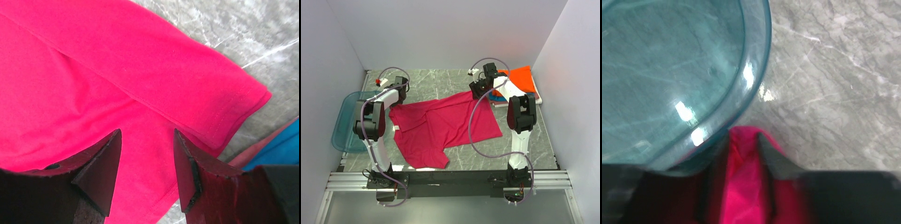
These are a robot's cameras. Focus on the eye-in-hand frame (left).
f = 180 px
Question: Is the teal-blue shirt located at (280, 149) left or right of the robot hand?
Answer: From what I can see, right.

